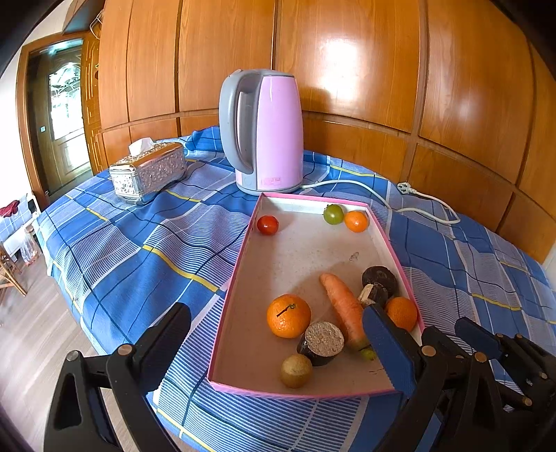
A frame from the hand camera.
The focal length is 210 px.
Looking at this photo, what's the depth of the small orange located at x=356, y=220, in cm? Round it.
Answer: 31 centimeters
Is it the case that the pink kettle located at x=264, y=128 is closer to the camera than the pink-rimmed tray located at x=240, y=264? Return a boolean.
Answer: False
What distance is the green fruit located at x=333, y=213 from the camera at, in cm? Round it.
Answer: 33 centimeters
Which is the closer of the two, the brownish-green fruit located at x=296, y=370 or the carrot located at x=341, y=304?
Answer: The brownish-green fruit
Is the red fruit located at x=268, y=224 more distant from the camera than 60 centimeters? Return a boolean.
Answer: False
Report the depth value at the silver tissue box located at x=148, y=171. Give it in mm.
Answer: 381 millimeters
